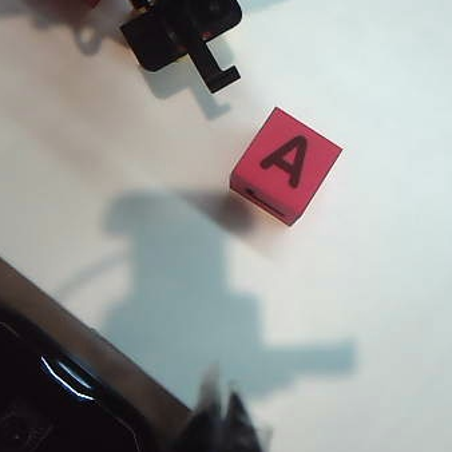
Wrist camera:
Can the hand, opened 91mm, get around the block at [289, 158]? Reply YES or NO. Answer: YES.
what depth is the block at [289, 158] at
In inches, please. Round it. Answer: Somewhere near 15in.
